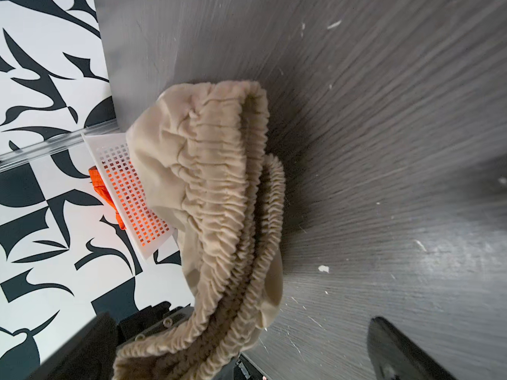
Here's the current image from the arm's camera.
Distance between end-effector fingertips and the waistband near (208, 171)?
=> About 68 mm.
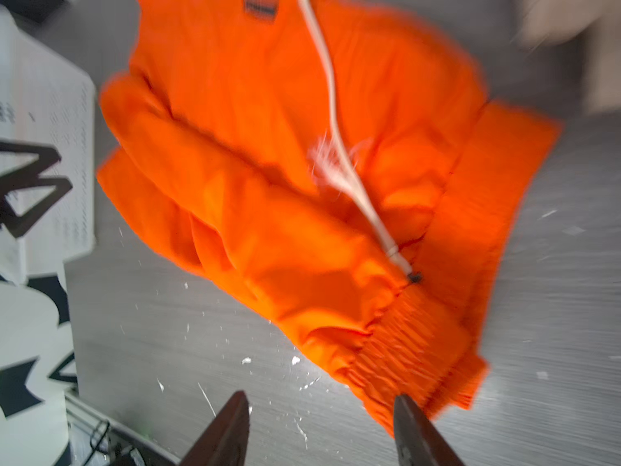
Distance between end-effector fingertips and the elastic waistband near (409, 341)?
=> About 92 mm.
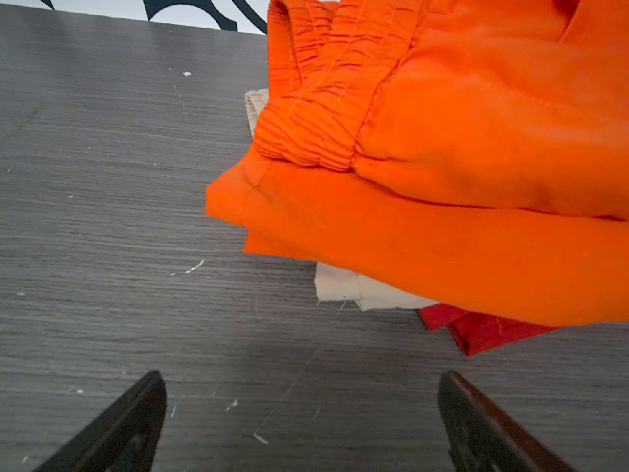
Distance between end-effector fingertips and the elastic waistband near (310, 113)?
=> About 100 mm.
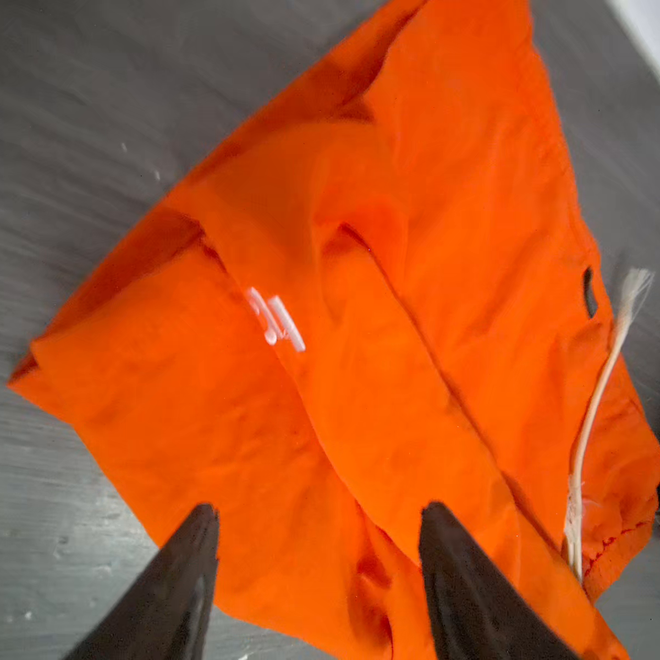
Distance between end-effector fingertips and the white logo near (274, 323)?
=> About 84 mm.
